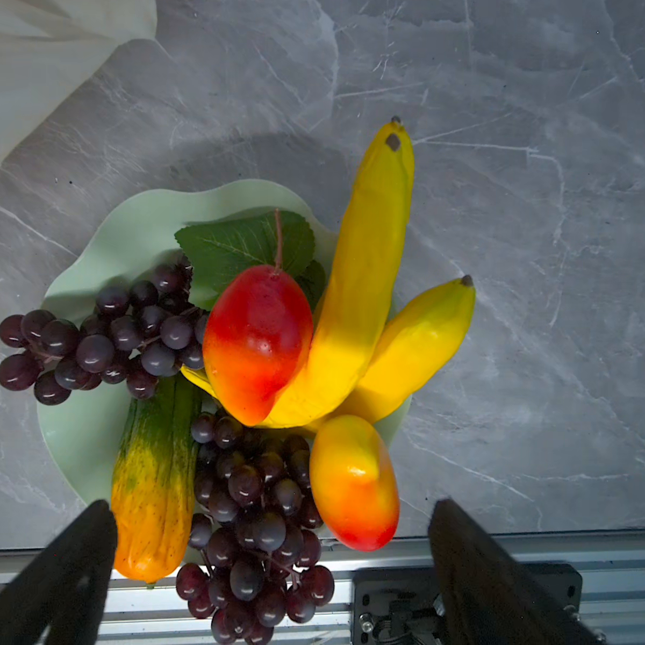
Hooking the orange-green fruit seen at (153,480) and towing it leftward across the picture would take it which way, away from the centre or toward the centre? away from the centre
Is the pale green dish seen at (86,262) less or more of a hazard to an arm working on the left side of the view than to one on the right? more
Sliding the pale green dish seen at (86,262) straight sideways out of the frame, which way is the shorter trip, left or right? left
Drag the orange-green fruit seen at (153,480) horizontally toward the nearest side edge of the frame. Which of its sides is at the back, right or left? right
